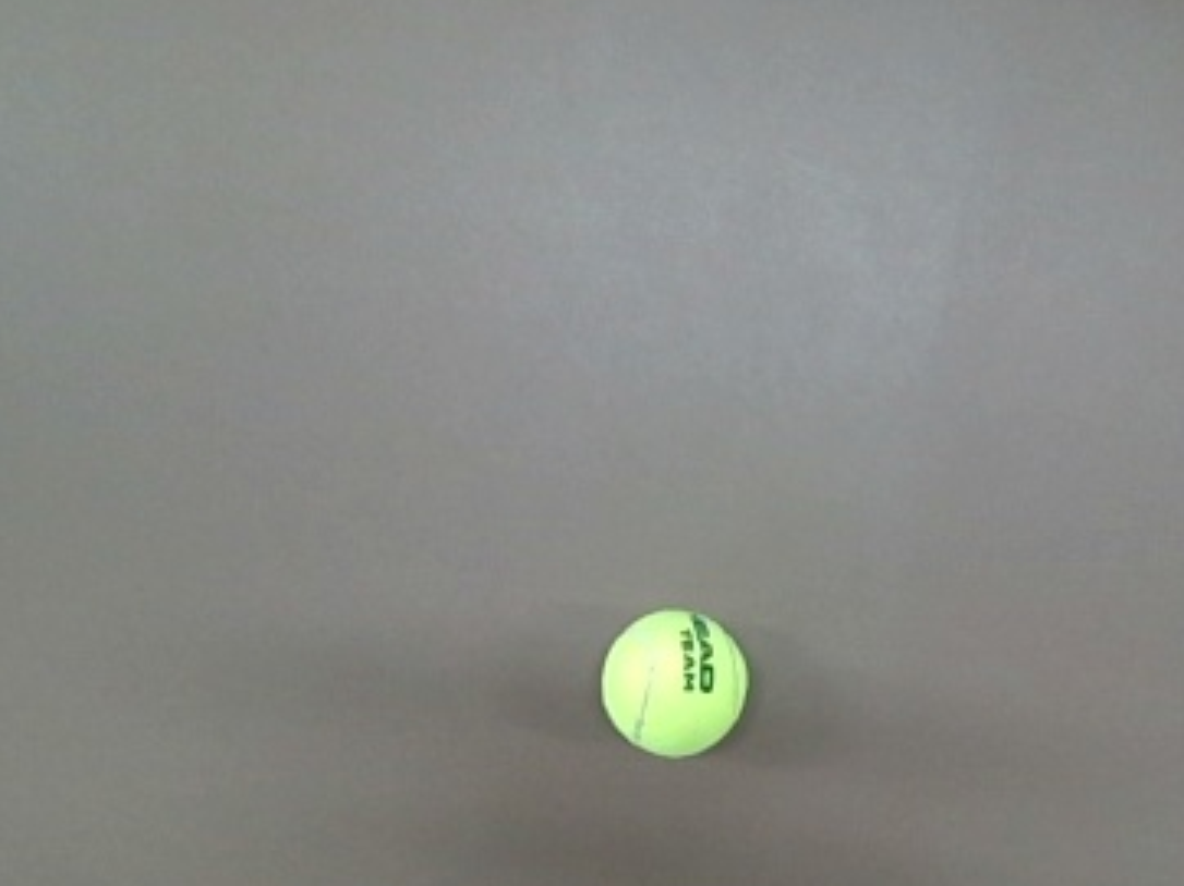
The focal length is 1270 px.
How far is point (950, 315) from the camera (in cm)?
59.6
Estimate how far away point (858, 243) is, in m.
0.593
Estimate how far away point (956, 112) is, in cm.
58.7
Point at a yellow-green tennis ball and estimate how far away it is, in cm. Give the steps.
Position in the image: (672, 671)
Opposite edges: (675, 609), (675, 756)
Span in the image = 756 − 609 = 147 px
Physical span ≈ 6.5 cm
Depth = focal length × physical span ÷ span in the image = 1270 × 6.5 ÷ 147 = 56.2 cm
